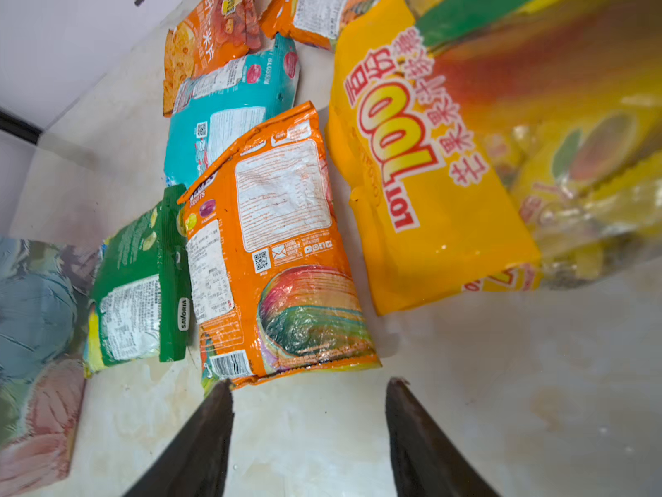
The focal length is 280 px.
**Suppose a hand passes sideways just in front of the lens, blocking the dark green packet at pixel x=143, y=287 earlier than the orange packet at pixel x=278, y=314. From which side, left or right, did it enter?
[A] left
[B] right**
A

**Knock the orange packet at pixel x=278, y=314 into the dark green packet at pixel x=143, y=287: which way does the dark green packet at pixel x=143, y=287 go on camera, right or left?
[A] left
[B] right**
A

